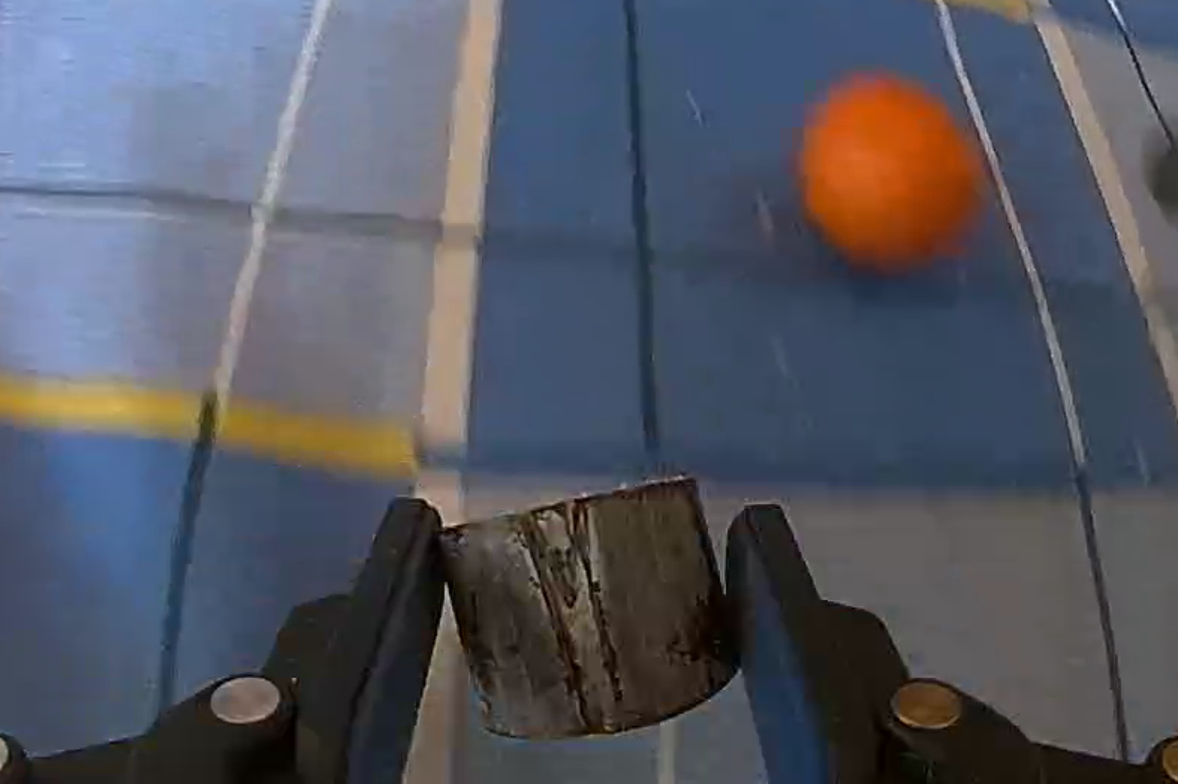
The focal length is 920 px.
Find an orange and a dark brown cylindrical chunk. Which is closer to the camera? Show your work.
Orange: pixel (889, 171), depth ≈ 17.1 cm
Dark brown cylindrical chunk: pixel (590, 635), depth ≈ 10.0 cm
Comparison: 10.0 < 17.1
Closer: dark brown cylindrical chunk
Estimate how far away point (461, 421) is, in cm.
16.0
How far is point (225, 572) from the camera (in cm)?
13.6
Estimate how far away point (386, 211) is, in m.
0.182
